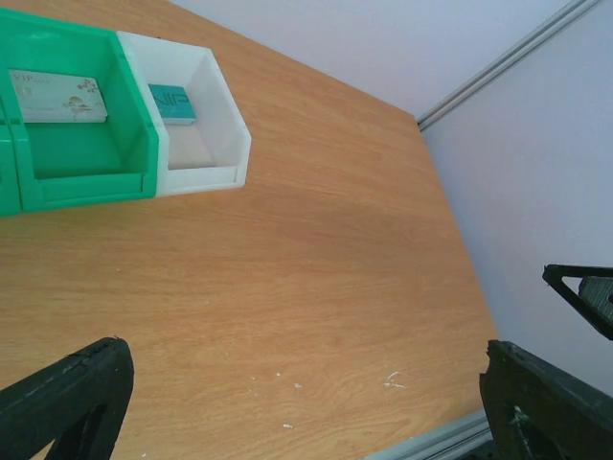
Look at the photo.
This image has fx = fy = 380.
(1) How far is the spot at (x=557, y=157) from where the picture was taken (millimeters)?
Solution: 767
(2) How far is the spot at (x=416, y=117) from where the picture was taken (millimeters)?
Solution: 1020
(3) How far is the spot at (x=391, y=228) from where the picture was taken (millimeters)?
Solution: 707
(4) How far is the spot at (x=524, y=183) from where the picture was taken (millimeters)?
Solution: 813
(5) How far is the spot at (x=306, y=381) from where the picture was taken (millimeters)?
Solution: 454
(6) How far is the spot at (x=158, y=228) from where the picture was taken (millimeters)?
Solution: 422
